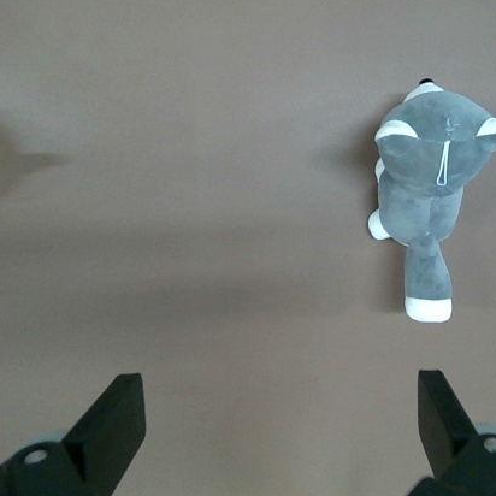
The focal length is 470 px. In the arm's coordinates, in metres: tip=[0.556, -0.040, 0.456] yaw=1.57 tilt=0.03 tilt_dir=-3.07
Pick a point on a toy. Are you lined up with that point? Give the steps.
Toy: at (436, 139)
Going straight down, the gripper lands at: (301, 226)
Error right in the image: about 0.136 m
Error up in the image: about 0.103 m
Image right, in the arm's axes = (cos(yaw), sin(yaw)) = (cos(1.57), sin(1.57)) = (0.001, 1.000)
Image up, in the arm's axes = (-sin(yaw), cos(yaw)) = (-1.000, 0.001)
Move = error right * image right + error up * image up = 0.136 * (0.001, 1.000) + 0.103 * (-1.000, 0.001) = (-0.103, 0.136) m
Target = tip + move = (0.556, -0.040) + (-0.103, 0.136) = (0.453, 0.096) m
Length of the move = sqrt((-0.103)^2 + 0.136^2) = 0.171 m
Lined up (within 0.02 m)? 0.171 >= 0.02, so no
